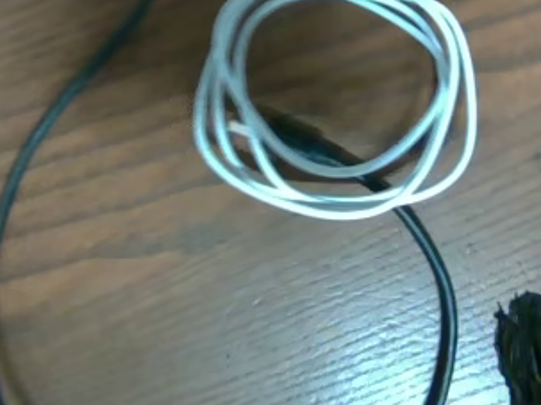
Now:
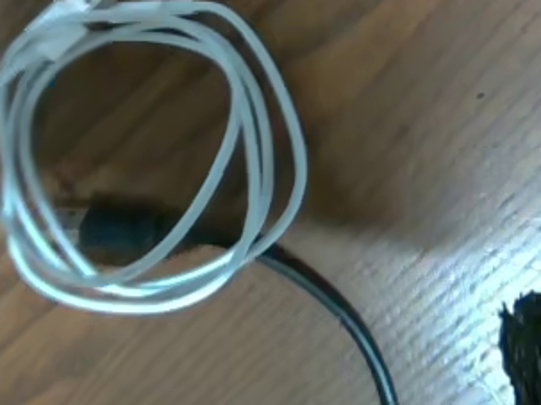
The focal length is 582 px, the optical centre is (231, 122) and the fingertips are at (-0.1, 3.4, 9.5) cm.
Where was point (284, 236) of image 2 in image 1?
[429, 198]
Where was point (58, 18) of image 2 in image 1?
out of view
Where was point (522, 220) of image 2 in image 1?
out of view
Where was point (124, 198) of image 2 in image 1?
[293, 122]
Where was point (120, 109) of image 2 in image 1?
[323, 52]
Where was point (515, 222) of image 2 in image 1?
out of view
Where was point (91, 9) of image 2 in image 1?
out of view
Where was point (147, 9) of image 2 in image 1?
out of view
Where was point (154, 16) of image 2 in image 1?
out of view
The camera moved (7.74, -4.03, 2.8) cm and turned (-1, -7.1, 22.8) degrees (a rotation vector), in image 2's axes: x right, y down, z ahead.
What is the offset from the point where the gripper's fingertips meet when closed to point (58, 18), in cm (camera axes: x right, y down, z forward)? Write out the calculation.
In image 1: out of view, so can't triangulate
Depth by eye ≈ 16.7 cm
Right of the camera = (x - centre x) * depth / focal length = (58 - 231) * 16.7 / 582 = -5.0 cm
Down from the camera = (y - centre y) * depth / focal length = (18 - 122) * 16.7 / 582 = -3.0 cm
Offset = (right, down, depth) - fingertips = (-5.0, -3.0, 16.7) - (-0.1, 3.4, 9.5) = (-4.9, -6.4, 7.2) cm
Between the fingers? no
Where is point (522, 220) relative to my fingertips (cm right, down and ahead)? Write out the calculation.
In image 1: out of view, so can't triangulate
Depth by eye ≈ 14.8 cm
Right of the camera = (x - centre x) * depth / focal length = (522 - 231) * 14.8 / 582 = 7.4 cm
Down from the camera = (y - centre y) * depth / focal length = (220 - 122) * 14.8 / 582 = 2.5 cm
Offset = (right, down, depth) - fingertips = (7.4, 2.5, 14.8) - (-0.1, 3.4, 9.5) = (7.5, -0.9, 5.3) cm
Between the fingers? no
